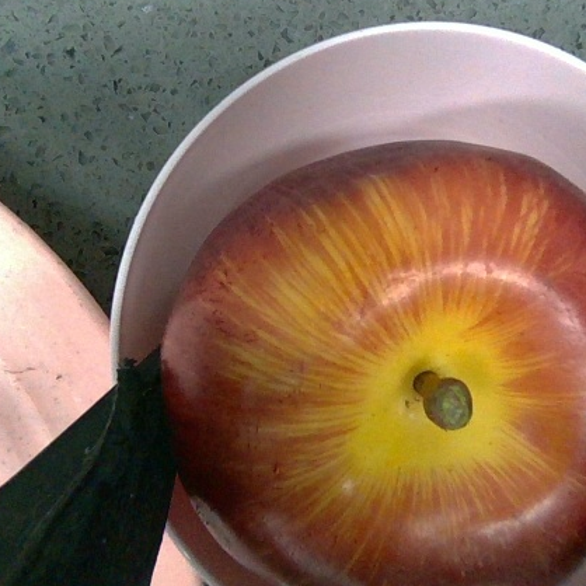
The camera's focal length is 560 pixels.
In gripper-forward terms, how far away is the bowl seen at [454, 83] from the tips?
about 4 centimetres
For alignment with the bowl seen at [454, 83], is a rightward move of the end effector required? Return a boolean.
true
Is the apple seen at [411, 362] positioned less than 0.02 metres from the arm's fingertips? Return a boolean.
false
